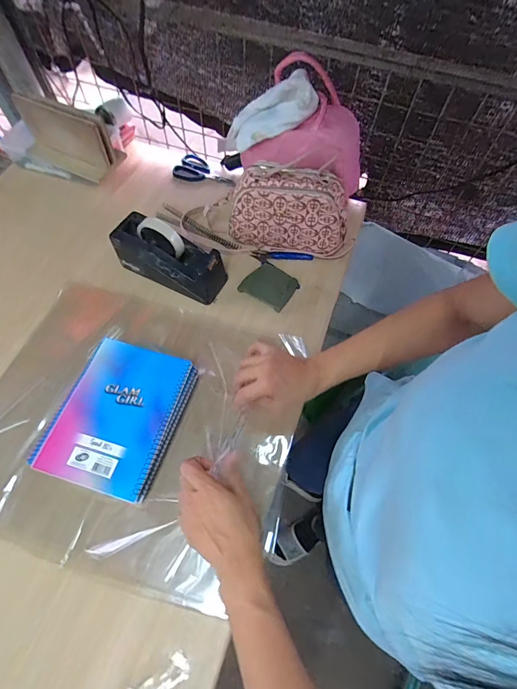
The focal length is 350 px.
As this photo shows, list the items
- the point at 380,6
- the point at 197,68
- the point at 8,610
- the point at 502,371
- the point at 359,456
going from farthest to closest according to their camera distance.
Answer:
the point at 197,68, the point at 380,6, the point at 8,610, the point at 359,456, the point at 502,371

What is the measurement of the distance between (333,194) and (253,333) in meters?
0.292

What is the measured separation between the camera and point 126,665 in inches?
17.93

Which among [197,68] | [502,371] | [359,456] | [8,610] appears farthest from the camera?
[197,68]

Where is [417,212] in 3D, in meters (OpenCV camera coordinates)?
(0.402, -0.337, 0.857)

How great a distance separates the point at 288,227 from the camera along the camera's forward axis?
66.1 cm

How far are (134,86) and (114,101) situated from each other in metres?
0.084

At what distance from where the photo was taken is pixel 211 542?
0.388 metres

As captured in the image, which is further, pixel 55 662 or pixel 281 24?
pixel 281 24

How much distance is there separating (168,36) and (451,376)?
2.814ft

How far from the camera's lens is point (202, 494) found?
0.408 metres

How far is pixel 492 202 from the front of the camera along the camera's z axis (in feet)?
2.550

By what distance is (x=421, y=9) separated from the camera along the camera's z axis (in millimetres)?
554

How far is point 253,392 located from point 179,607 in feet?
0.925

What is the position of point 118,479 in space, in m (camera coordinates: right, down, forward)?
(-0.183, 0.173, 0.481)

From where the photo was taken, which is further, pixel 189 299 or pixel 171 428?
pixel 189 299

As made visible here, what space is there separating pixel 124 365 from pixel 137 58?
71.1 centimetres

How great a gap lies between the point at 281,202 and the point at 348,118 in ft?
0.872

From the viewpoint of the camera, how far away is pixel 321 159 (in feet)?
2.039

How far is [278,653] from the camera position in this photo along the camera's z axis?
32.5 centimetres

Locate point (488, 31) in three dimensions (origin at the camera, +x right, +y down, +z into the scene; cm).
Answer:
(39.6, -53.9, 55.3)

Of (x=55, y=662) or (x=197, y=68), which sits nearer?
(x=55, y=662)

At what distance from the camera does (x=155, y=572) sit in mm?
493
